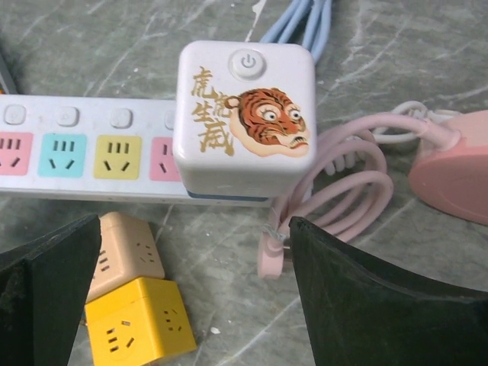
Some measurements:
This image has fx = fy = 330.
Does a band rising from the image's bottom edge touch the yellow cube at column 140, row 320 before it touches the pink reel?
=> yes
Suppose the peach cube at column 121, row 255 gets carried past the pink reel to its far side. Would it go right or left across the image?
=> right
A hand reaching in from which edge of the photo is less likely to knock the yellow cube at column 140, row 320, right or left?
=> right
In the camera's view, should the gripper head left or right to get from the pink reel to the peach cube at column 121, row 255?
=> left
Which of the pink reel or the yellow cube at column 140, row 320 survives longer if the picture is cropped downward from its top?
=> the yellow cube
